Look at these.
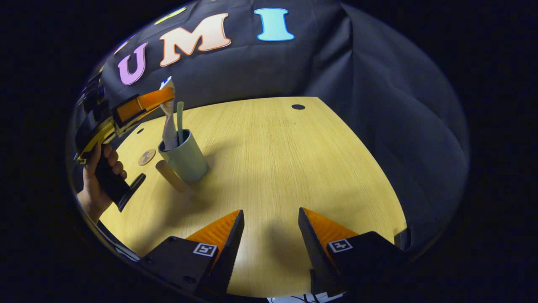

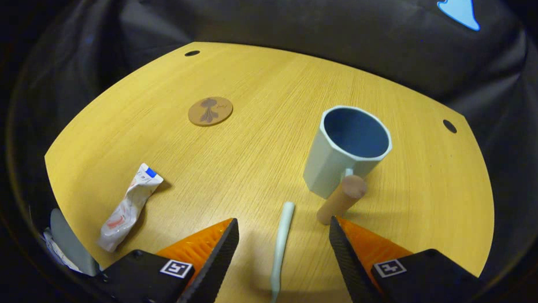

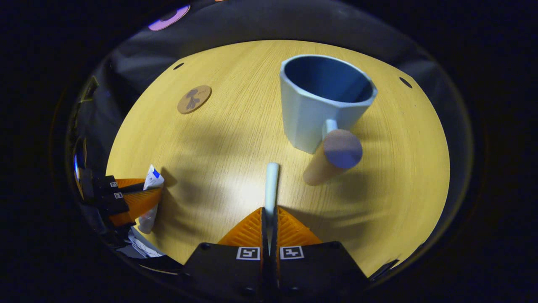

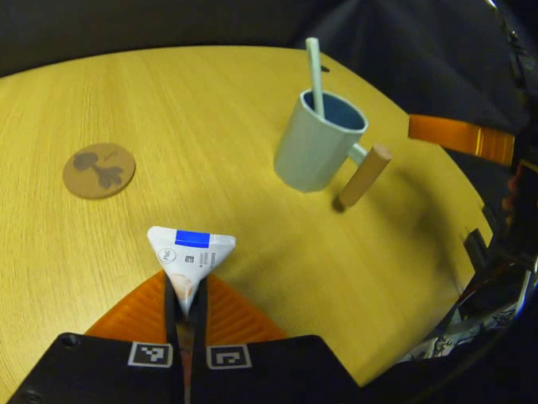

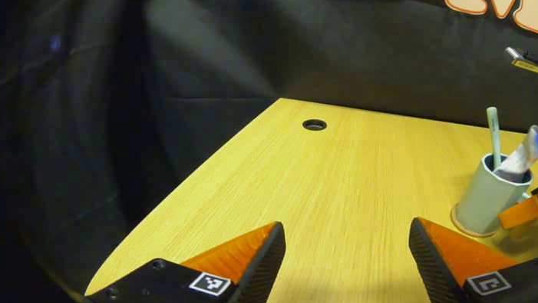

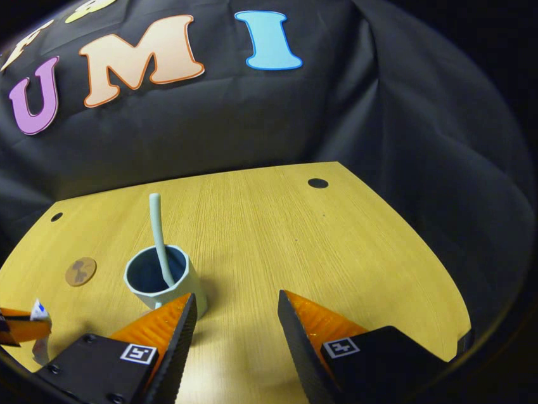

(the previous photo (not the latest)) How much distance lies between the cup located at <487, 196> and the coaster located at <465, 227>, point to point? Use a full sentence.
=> A straight line from the cup located at <487, 196> to the coaster located at <465, 227> would be 67 millimeters long.
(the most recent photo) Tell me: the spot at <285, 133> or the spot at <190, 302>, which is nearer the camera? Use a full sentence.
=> Of the spot at <285, 133> and the spot at <190, 302>, the one in front from the camera's view is the spot at <190, 302>.
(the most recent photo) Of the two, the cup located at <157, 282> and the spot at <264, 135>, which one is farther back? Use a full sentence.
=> Comparing the cup located at <157, 282> with the spot at <264, 135>, the object at greater depth is the spot at <264, 135>.
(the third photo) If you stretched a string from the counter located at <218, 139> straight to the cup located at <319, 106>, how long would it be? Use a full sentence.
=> In the real scene, the counter located at <218, 139> and the cup located at <319, 106> are separated by 156 millimeters, point to point.
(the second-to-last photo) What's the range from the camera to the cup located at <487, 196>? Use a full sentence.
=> The cup located at <487, 196> lies at roughly 204 millimeters from the camera.
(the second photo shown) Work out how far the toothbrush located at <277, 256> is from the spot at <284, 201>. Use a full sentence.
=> From the toothbrush located at <277, 256> to the spot at <284, 201> it is 79 millimeters.
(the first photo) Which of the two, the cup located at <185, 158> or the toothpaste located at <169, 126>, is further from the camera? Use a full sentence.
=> Of the cup located at <185, 158> and the toothpaste located at <169, 126>, the more distant from the viewpoint is the cup.
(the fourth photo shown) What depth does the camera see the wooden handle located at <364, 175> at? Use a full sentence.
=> The wooden handle located at <364, 175> sits 231 millimeters from the camera.
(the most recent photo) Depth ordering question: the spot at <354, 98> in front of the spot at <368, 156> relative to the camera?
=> yes
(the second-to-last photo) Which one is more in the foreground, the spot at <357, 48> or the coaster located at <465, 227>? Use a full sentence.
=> Depth-wise, of the spot at <357, 48> and the coaster located at <465, 227>, the nearer is the coaster located at <465, 227>.
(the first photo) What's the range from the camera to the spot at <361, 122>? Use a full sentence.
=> Relative to the camera, the spot at <361, 122> sits at a depth of 635 millimeters.
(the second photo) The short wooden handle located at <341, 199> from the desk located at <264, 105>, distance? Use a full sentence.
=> The real-world distance between the short wooden handle located at <341, 199> and the desk located at <264, 105> is approximately 268 millimeters.
